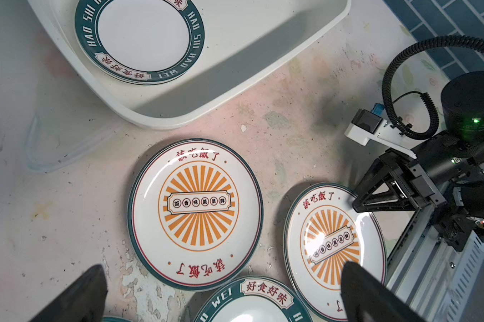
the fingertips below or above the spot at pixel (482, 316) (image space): above
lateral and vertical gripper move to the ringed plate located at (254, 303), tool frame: right: 39 mm, then down: 239 mm
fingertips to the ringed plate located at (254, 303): 270 mm
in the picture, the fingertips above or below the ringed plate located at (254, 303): above
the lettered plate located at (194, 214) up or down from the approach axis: down
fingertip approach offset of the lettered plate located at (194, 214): 179 mm
